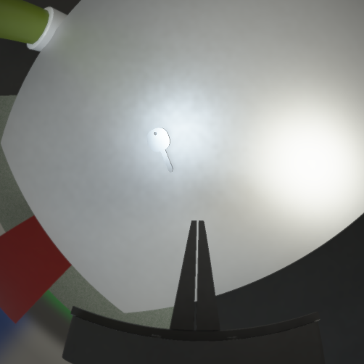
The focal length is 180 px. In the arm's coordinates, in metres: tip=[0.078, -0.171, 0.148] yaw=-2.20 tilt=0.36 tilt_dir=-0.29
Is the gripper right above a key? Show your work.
Key: pixel (160, 144)
Where the gripper would land: (207, 182)
Offset right in the image: about -0.057 m
Offset up in the image: about 0.044 m
Image right, in the arm's axes = (cos(yaw), sin(yaw)) = (cos(-2.20), sin(-2.20)) = (-0.589, -0.808)
Image up, in the arm's axes = (-sin(yaw), cos(yaw)) = (0.808, -0.589)
Move = offset right * image right + offset up * image up = -0.057 * (-0.589, -0.808) + 0.044 * (0.808, -0.589) = (0.069, 0.020) m
Target = tip + move = (0.078, -0.171) + (0.069, 0.020) = (0.147, -0.151) m
Length of the move = sqrt(0.069^2 + 0.020^2) = 0.072 m
Lined up (within 0.02 m)? 0.072 >= 0.02, so no
